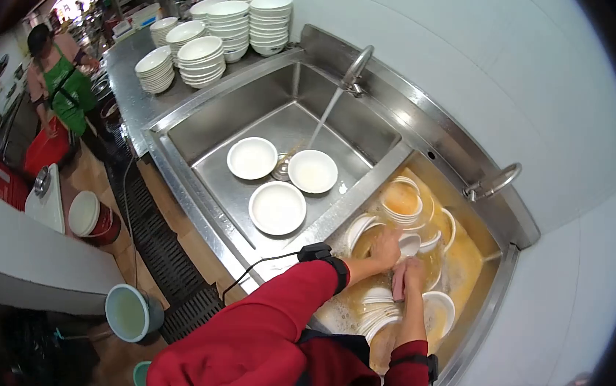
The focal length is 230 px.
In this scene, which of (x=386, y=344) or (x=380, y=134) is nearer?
(x=386, y=344)

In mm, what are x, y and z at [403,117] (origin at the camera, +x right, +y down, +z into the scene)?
(342, -266, 718)

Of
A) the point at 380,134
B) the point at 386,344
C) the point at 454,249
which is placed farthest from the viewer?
the point at 380,134

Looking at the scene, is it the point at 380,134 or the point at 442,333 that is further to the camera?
the point at 380,134

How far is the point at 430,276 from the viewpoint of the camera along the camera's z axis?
604mm

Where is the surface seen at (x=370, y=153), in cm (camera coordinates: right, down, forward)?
(25.0, -16.1, 87.6)

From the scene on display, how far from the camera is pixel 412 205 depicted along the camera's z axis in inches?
26.98

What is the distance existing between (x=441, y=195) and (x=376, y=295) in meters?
0.44

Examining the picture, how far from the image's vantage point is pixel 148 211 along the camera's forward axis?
1.30 m

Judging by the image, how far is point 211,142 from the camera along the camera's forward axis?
809 mm

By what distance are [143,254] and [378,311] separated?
1.45 meters

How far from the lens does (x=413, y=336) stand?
0.38m

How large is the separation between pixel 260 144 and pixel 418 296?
688 mm

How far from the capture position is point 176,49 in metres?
0.67

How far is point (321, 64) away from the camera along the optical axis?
86.2cm

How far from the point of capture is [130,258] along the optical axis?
114.0 centimetres

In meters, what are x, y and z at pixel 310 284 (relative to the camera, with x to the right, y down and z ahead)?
(0.005, 0.131, 0.305)

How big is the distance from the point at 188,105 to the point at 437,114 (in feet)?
2.63

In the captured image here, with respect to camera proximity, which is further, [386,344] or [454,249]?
[454,249]

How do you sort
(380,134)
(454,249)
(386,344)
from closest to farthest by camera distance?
(386,344)
(454,249)
(380,134)

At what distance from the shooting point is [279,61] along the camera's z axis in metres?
0.79

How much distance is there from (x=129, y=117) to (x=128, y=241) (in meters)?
0.97

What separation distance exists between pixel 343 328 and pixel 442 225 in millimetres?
489
